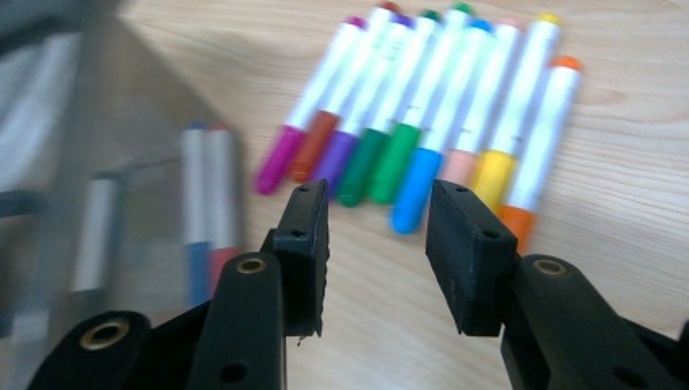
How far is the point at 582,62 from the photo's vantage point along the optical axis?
0.637ft

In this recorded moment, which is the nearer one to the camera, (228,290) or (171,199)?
(228,290)

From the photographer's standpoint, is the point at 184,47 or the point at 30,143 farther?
the point at 30,143

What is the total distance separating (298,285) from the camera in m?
0.076

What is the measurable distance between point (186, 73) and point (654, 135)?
317 mm

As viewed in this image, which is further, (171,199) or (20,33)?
(171,199)

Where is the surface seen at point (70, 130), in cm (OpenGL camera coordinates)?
(-24.9, 5.8, -32.0)

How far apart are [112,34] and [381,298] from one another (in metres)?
0.357

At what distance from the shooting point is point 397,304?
18.9cm

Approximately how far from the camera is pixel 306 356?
19.6 centimetres

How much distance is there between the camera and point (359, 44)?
22.9cm

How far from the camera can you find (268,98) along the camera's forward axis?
25.7cm

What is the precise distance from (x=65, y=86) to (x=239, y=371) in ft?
1.341

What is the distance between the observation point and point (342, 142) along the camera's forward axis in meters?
0.210

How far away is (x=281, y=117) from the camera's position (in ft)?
0.814

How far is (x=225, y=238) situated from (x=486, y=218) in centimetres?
17.2

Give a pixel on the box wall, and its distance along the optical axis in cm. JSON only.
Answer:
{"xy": [98, 122], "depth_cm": 31.0}

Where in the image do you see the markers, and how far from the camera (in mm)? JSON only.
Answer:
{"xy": [423, 104], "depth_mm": 201}

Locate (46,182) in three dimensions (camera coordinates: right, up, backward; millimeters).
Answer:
(-263, 10, -310)
